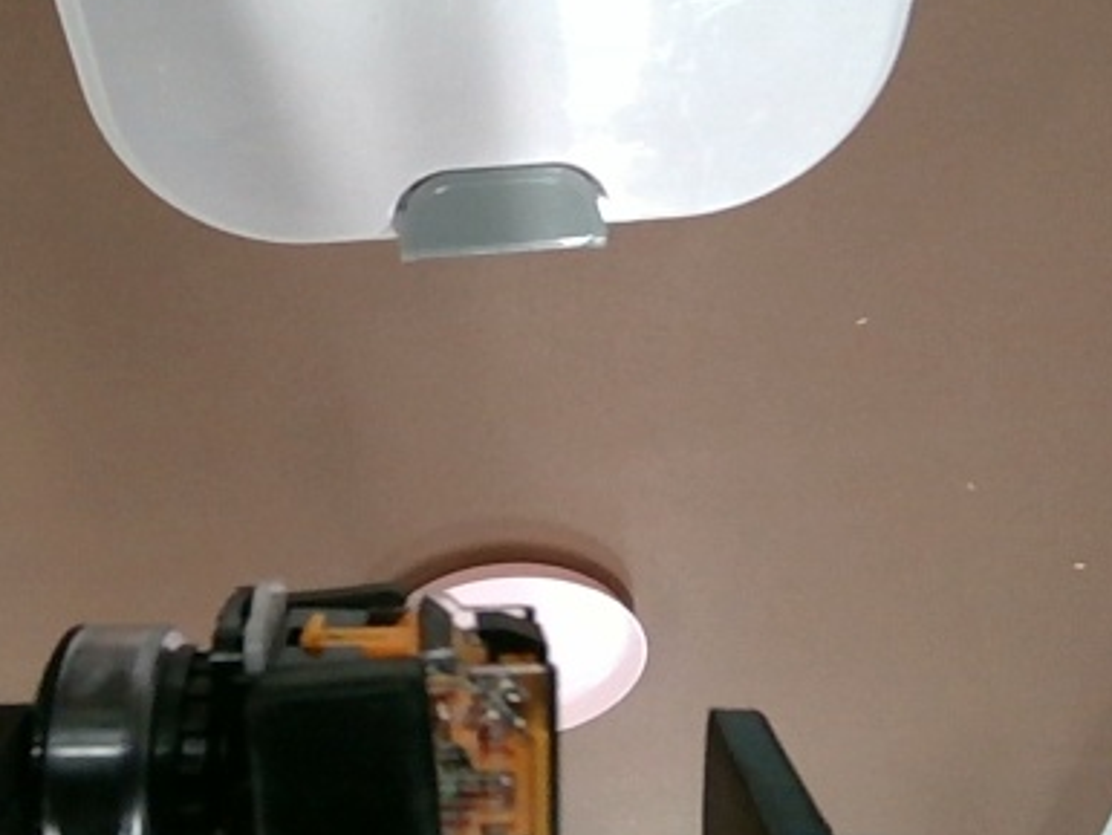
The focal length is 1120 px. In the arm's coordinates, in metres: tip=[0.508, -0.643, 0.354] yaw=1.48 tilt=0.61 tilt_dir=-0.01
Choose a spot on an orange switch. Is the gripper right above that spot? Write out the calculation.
Orange switch: at (501, 752)
Where the gripper would land: (364, 110)
Offset right in the picture ≈ 0.017 m
Offset up in the picture ≈ 0.009 m (as if seen from straight overhead; perspective puts the point's pixel below the landing spot)
Picture right, in the arm's axes = (cos(yaw), sin(yaw)) = (cos(1.48), sin(1.48)) = (0.091, 0.996)
Picture up, in the arm's axes = (-sin(yaw), cos(yaw)) = (-0.996, 0.091)
Move = offset right · picture right + offset up · picture up = 0.017 · (0.091, 0.996) + 0.009 · (-0.996, 0.091) = (-0.007, 0.018) m
Goal = tip + move = (0.508, -0.643) + (-0.007, 0.018) = (0.501, -0.625) m
Distance to move = √((-0.007)² + 0.018²) = 0.019 m
Lined up (within 0.02 m)? 0.019 < 0.02, so yes
